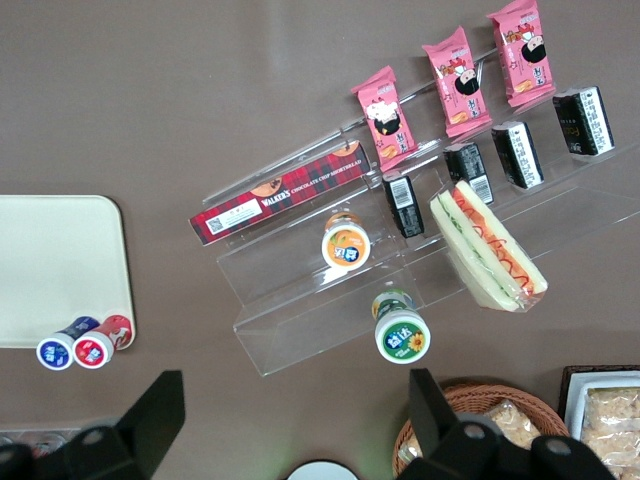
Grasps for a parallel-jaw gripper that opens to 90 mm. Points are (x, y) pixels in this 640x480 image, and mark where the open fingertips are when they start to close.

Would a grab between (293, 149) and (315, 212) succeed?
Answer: No

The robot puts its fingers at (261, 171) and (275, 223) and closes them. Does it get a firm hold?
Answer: Yes

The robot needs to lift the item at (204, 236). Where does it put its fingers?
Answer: [[270, 169], [291, 214]]

